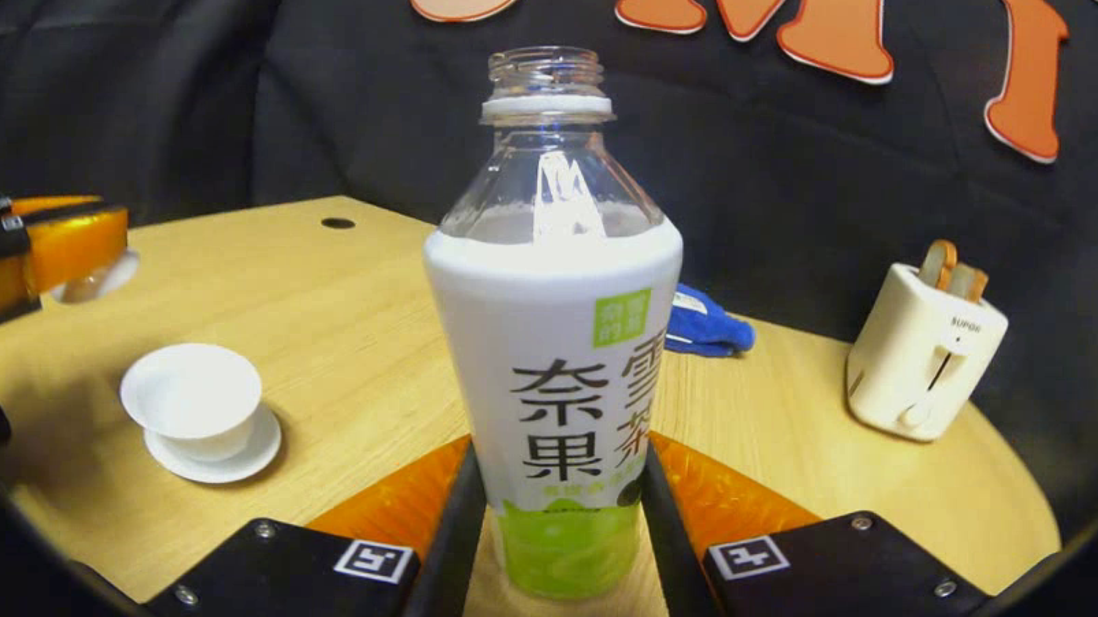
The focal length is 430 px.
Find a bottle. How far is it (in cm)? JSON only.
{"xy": [555, 240], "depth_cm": 8.3}
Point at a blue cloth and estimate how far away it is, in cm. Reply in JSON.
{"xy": [707, 333], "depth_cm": 42.0}
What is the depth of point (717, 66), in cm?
41.9
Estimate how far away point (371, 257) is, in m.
0.503
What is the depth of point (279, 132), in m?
0.626
